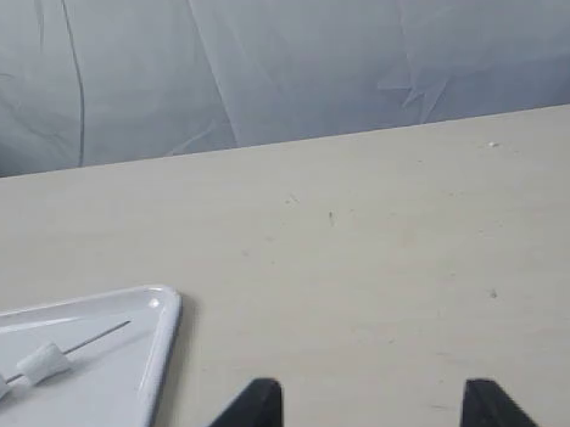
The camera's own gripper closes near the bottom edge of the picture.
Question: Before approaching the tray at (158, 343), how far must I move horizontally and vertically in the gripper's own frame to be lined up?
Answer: Left by 5.8 inches; down by 5.0 inches.

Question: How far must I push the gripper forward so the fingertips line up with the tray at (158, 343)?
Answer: 10.7 inches.

